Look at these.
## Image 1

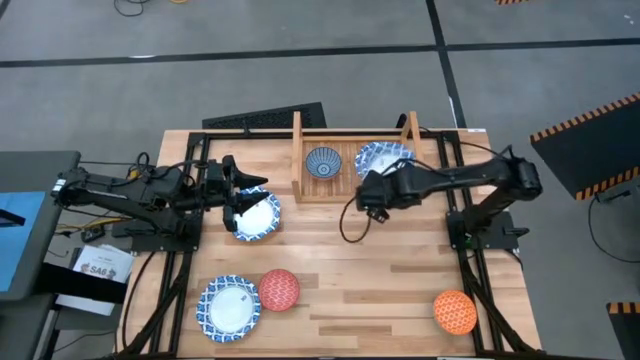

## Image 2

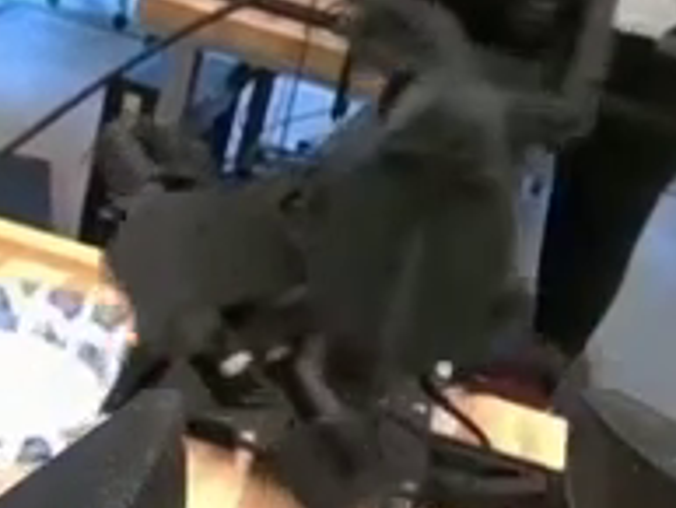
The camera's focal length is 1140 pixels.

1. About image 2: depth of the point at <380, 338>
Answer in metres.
0.348 m
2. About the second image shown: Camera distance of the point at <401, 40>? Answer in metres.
0.374 m
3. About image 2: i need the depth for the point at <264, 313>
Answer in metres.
0.382 m
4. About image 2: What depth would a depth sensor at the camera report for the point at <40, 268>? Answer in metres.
0.621 m
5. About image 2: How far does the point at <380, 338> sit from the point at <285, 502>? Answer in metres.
0.422 m
